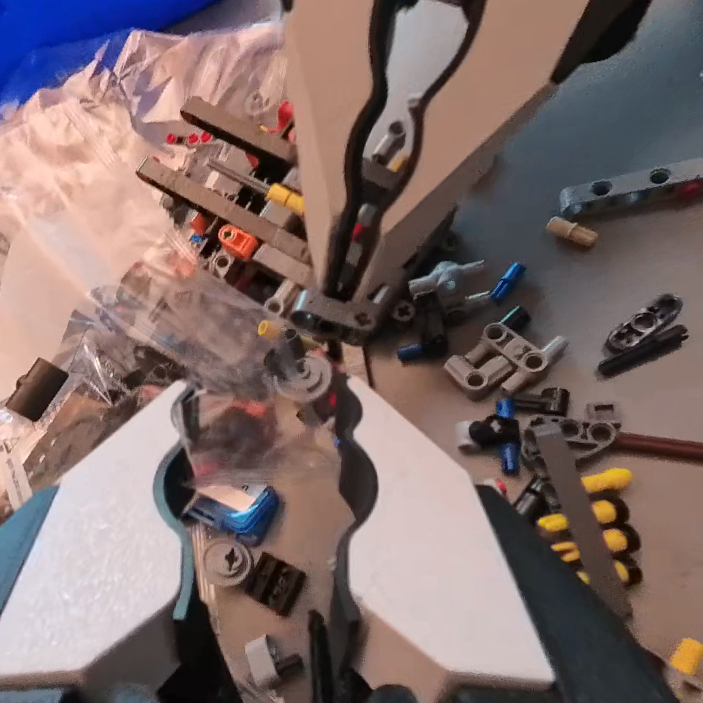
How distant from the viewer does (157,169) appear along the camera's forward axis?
0.667 feet

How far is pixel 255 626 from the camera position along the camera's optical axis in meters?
0.153

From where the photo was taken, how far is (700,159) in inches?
7.59

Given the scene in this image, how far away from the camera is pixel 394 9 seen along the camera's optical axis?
0.440ft

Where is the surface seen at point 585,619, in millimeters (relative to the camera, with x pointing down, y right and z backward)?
(38, 31, -70)

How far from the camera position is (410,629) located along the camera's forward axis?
64mm

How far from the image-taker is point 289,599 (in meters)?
0.152

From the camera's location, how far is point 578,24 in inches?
4.69

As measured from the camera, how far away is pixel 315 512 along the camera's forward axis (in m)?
0.169

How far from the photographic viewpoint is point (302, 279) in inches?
7.38

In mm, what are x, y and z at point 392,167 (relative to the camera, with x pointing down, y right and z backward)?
(-67, 11, -210)

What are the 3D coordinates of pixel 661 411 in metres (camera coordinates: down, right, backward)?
(0.021, 0.088, -0.164)

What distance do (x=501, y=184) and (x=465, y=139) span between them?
3.83 inches
